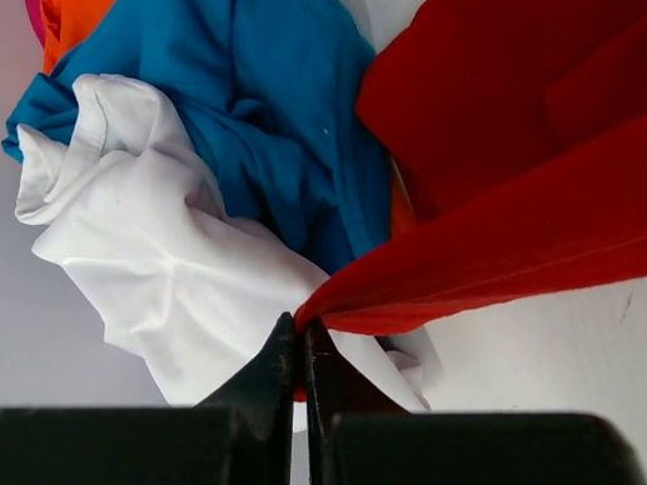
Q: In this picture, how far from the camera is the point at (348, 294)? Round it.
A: around 0.14 meters
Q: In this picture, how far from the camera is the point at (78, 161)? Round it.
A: around 0.22 meters
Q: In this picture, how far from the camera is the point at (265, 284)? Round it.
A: around 0.20 meters
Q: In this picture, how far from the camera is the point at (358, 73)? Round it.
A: around 0.19 meters
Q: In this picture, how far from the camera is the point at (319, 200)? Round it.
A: around 0.21 meters
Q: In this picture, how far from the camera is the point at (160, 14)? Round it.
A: around 0.19 meters
